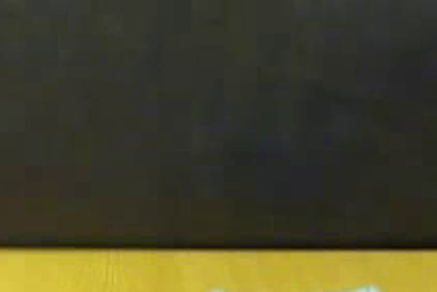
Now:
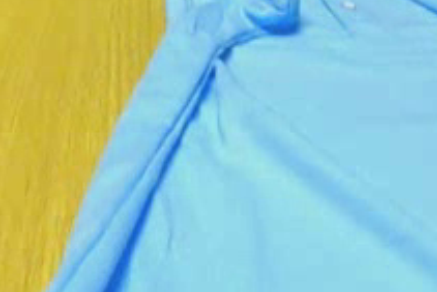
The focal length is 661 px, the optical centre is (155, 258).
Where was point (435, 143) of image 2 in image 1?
out of view
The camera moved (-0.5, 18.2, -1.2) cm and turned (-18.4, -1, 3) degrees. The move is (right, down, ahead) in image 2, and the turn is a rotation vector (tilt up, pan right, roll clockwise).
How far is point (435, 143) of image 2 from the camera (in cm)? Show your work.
Same point in image 1: out of view, so can't triangulate
Estimated depth: about 26.8 cm
